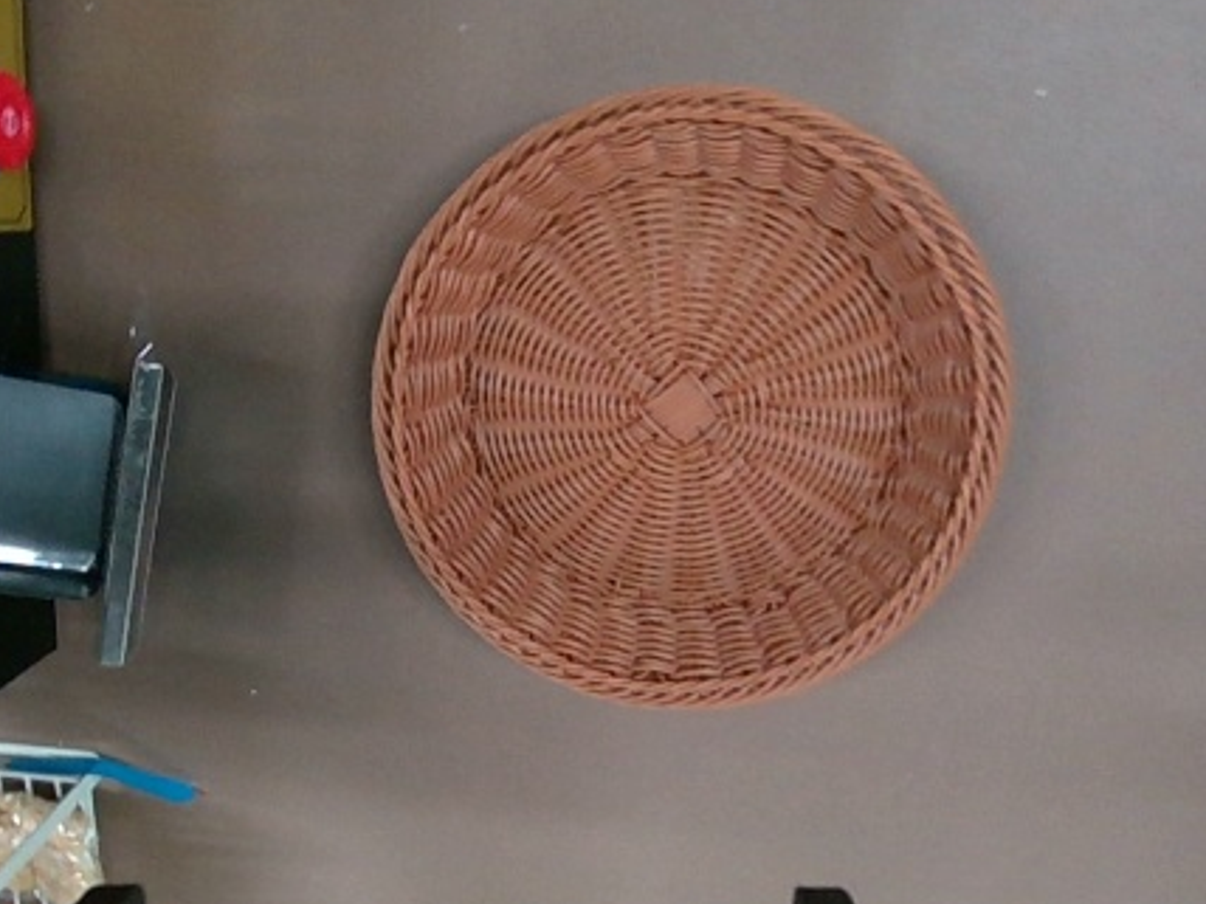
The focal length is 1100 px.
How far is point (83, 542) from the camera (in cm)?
54.6
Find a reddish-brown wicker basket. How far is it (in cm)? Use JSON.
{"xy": [694, 398], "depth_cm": 53.9}
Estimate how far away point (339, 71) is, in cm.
52.1
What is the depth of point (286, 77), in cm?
52.5
